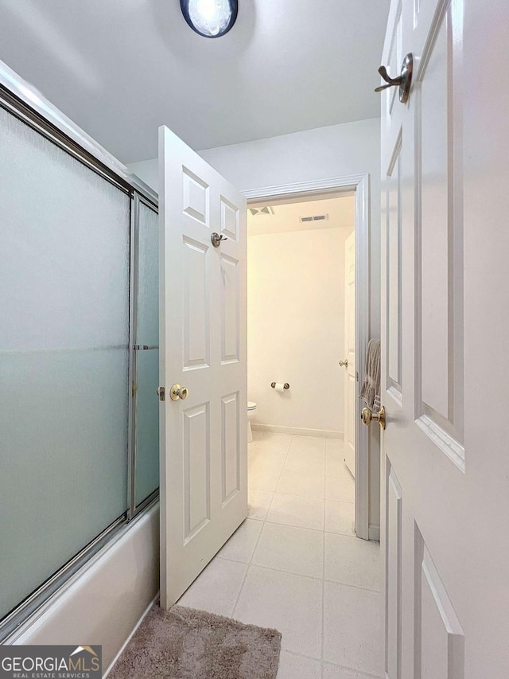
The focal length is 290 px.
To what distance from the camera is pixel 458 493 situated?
0.38 metres

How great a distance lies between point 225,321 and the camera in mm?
1664

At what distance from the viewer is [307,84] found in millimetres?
1512

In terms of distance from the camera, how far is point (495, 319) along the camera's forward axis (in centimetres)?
30

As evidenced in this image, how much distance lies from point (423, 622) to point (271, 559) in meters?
1.22

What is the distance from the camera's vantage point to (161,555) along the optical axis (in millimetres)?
1211

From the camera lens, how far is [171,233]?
1.23 m

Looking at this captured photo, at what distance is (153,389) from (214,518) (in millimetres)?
755

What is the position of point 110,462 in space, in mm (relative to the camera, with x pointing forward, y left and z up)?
(1233, 616, -526)

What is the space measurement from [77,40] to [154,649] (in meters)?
2.52

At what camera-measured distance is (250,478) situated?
2408 millimetres

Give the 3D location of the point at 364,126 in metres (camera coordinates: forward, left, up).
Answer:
(1.75, -0.67, 1.29)

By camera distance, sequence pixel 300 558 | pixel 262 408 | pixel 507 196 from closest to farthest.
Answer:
pixel 507 196
pixel 300 558
pixel 262 408

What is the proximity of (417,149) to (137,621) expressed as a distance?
5.93 ft

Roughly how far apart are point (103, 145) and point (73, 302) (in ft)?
5.19

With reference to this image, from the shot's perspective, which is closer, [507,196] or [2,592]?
[507,196]

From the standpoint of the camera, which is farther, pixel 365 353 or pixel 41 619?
pixel 365 353

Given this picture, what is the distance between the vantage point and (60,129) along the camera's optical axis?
981 millimetres

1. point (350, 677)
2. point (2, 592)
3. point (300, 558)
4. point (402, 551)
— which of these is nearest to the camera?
point (402, 551)

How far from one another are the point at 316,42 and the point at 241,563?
8.29 ft

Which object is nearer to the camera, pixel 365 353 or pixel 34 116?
pixel 34 116

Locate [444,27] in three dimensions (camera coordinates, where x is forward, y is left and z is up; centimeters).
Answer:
(46, -30, 49)

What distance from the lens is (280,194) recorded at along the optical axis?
1.89 m
